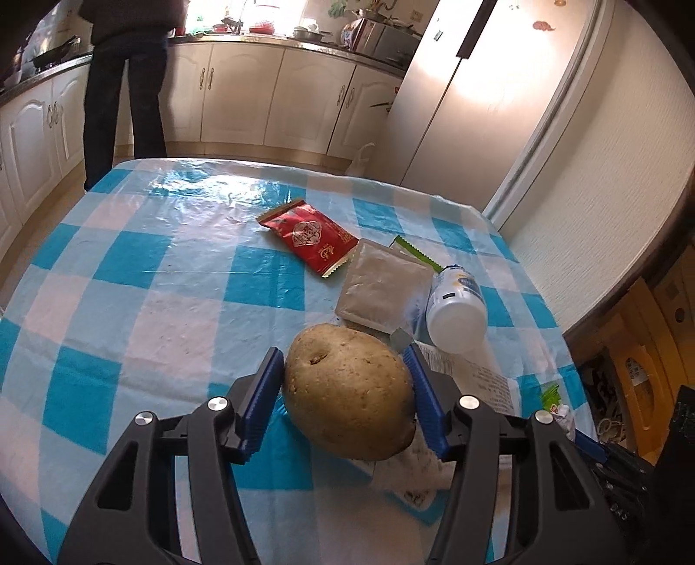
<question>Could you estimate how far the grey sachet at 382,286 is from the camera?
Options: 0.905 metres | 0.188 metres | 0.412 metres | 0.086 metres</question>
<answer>0.188 metres</answer>
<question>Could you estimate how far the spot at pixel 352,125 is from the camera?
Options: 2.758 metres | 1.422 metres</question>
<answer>1.422 metres</answer>
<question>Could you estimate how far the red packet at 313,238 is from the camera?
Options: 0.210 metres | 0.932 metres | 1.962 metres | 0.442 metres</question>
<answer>0.210 metres</answer>
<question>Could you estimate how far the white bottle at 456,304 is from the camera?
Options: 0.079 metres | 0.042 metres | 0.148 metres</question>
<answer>0.148 metres</answer>
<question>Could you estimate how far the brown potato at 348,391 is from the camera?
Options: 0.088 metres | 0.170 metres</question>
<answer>0.088 metres</answer>
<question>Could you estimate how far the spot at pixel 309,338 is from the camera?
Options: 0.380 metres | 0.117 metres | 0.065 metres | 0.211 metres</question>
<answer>0.117 metres</answer>
